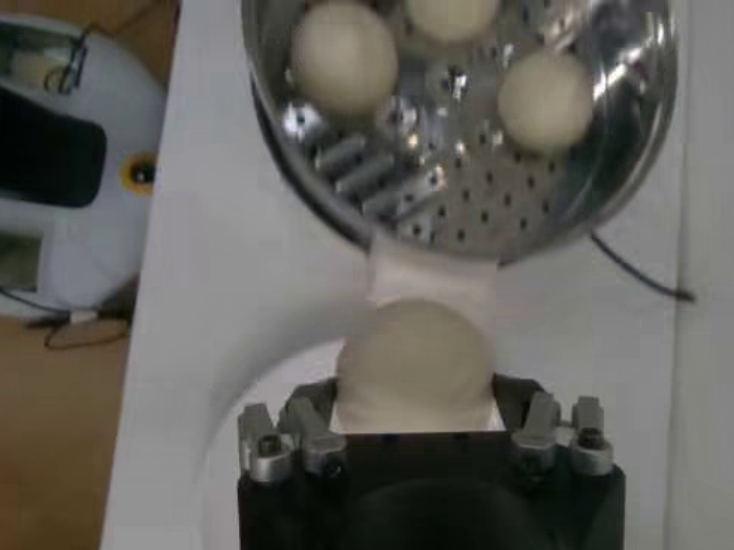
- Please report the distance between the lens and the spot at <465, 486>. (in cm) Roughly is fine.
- Roughly 13 centimeters from the viewpoint.
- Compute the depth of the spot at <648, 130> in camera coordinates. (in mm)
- About 328 millimeters.
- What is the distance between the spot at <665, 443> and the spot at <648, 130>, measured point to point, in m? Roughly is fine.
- Best guess: 0.39 meters.
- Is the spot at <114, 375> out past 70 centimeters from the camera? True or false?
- True.
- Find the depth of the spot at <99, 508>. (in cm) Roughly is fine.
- That's 115 centimeters.
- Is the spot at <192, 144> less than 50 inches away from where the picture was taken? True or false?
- True.
